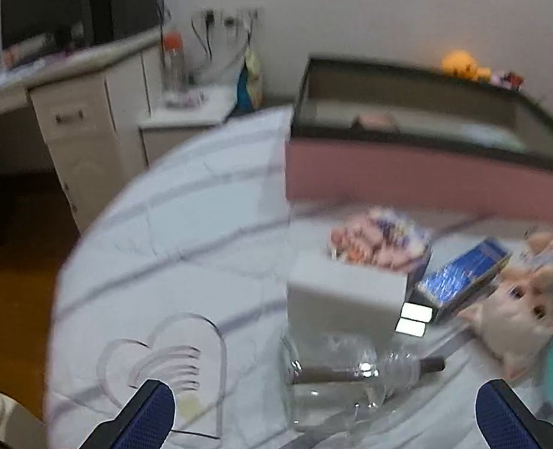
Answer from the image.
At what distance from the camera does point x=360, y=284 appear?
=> 14.2 cm
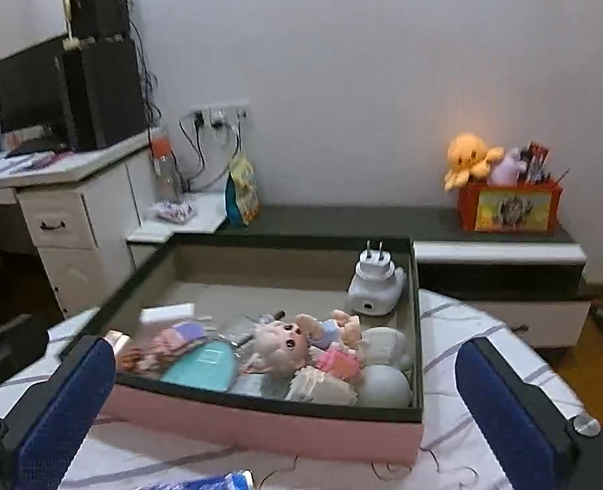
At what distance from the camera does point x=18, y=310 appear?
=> 158.7 cm
